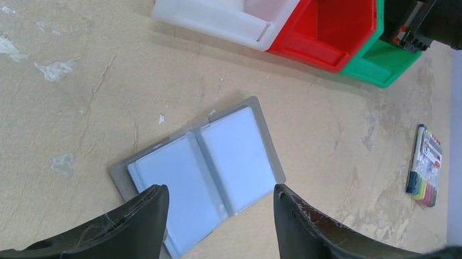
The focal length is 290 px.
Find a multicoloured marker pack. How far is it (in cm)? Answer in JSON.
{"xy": [422, 186], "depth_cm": 54.1}
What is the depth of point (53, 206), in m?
0.208
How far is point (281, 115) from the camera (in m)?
0.344
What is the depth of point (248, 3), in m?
0.307
